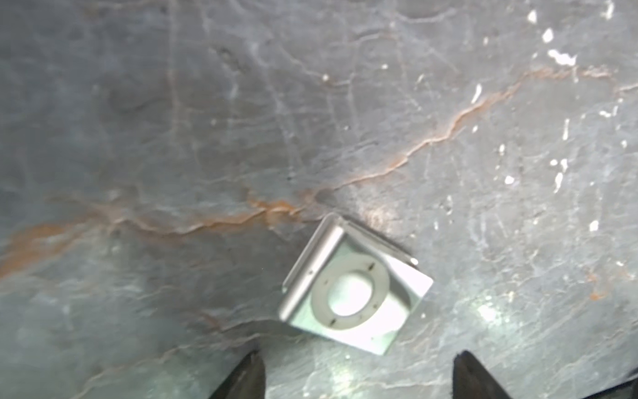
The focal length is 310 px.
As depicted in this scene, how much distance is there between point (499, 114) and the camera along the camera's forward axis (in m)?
0.09

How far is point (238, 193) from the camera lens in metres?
0.08

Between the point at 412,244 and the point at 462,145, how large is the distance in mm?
34

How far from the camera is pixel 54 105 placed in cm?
6.7

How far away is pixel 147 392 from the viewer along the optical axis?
94mm

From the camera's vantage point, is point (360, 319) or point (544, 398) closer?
point (360, 319)

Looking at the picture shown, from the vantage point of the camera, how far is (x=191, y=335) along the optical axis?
0.09m

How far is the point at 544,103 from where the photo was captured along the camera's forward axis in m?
0.10

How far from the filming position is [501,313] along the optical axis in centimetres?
12.7

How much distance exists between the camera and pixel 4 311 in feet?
0.26

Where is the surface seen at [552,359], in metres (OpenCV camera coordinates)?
(0.124, 0.080, 0.152)

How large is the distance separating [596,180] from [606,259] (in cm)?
4.8

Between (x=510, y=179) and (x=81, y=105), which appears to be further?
(x=510, y=179)

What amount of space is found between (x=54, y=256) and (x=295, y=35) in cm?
7.0

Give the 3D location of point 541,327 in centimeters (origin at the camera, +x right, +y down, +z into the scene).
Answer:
(10.9, 5.8, 13.9)

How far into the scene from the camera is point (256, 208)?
84 mm

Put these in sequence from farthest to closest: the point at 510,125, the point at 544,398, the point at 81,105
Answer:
1. the point at 544,398
2. the point at 510,125
3. the point at 81,105

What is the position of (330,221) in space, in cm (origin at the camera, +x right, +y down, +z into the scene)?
(0.4, 0.6, 9.1)

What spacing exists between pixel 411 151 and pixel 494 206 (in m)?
0.04

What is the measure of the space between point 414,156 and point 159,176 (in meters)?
0.07

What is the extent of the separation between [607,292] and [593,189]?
68mm

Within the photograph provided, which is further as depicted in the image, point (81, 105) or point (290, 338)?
point (290, 338)

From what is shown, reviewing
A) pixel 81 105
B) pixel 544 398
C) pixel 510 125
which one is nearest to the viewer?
pixel 81 105
